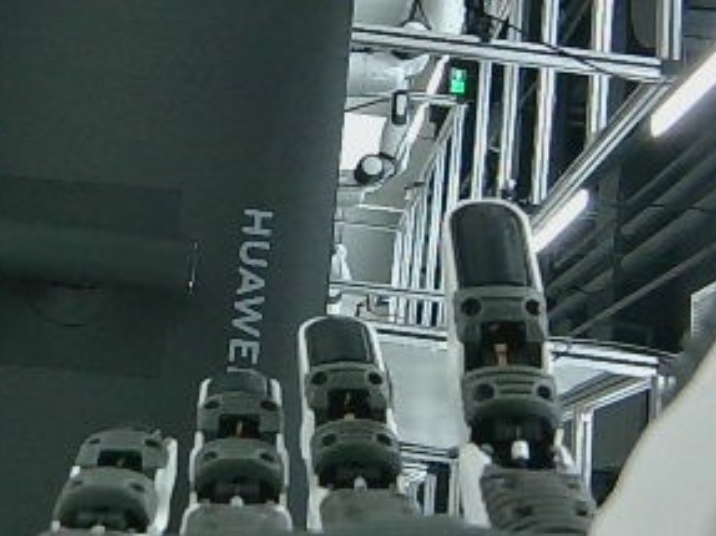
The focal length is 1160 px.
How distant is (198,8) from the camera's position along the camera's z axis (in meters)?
0.770

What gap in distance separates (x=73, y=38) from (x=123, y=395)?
24.4 centimetres

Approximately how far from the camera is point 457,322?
0.719 ft

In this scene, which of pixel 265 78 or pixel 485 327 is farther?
pixel 265 78

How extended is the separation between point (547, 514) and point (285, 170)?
1.879 ft

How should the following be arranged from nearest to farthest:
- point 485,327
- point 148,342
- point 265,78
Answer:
point 485,327, point 148,342, point 265,78

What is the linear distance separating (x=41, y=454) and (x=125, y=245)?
14.9 cm

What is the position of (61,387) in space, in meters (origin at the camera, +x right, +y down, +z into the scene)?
(-0.182, 0.074, 0.700)

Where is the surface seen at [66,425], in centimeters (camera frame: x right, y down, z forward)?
(-17.7, 9.6, 69.5)

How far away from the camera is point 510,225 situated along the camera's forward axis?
0.844 ft

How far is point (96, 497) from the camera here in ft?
0.637

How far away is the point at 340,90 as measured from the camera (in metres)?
0.758

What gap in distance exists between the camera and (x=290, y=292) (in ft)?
2.358

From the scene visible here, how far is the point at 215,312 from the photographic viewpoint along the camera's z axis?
71.3 centimetres

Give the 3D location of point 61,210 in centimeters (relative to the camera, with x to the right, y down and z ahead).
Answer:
(-18.9, -3.6, 72.5)

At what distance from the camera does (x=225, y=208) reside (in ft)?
2.396

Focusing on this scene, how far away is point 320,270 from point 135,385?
13.4 cm

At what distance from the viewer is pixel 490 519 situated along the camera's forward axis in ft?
0.619

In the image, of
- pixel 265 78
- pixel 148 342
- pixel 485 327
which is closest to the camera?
pixel 485 327

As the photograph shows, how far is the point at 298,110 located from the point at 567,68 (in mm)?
1797

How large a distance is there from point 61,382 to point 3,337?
0.155 feet

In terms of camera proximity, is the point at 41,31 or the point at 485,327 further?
the point at 41,31
